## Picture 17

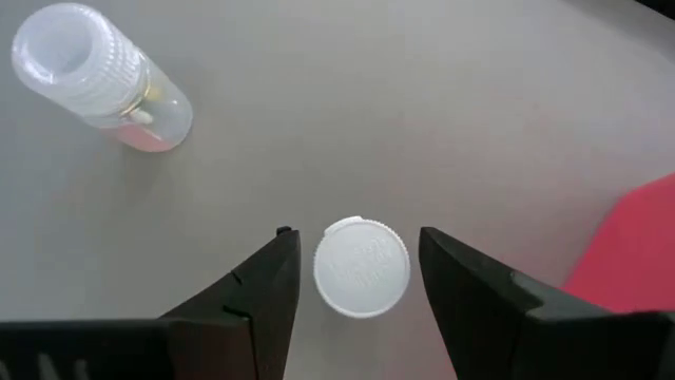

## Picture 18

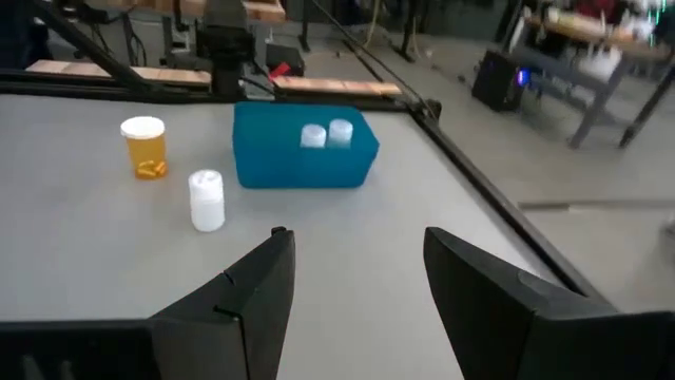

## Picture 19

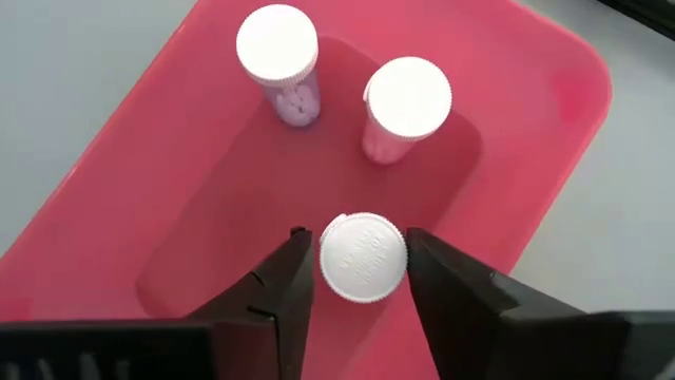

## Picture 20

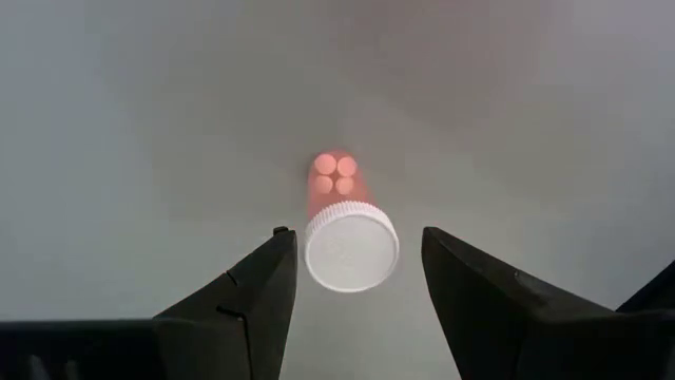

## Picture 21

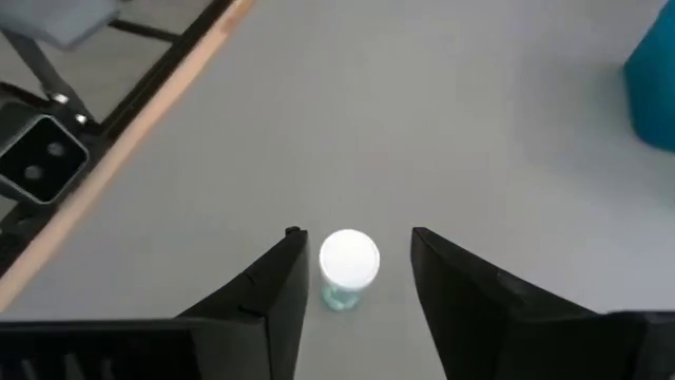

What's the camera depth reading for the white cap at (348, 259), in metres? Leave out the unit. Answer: 0.17
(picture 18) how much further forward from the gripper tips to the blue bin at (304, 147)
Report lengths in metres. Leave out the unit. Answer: 0.33
